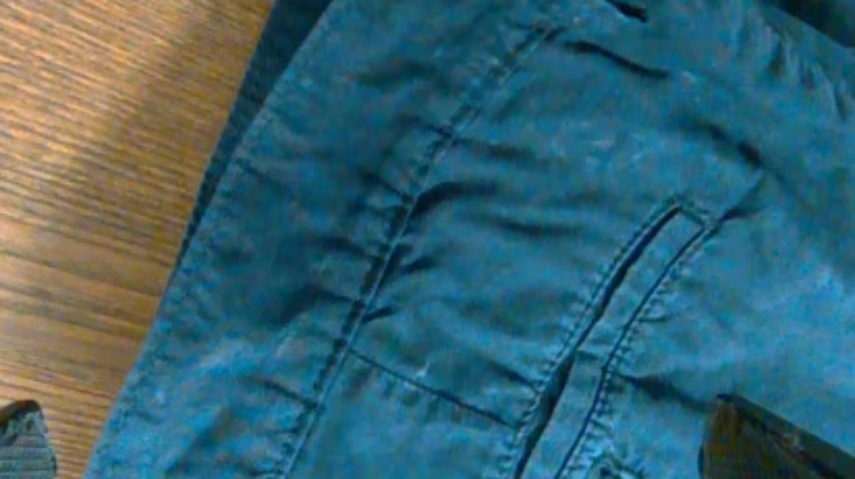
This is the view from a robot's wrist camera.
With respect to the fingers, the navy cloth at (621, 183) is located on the right.
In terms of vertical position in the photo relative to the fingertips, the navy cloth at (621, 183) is further up.
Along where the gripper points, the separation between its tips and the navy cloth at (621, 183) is 4 inches.
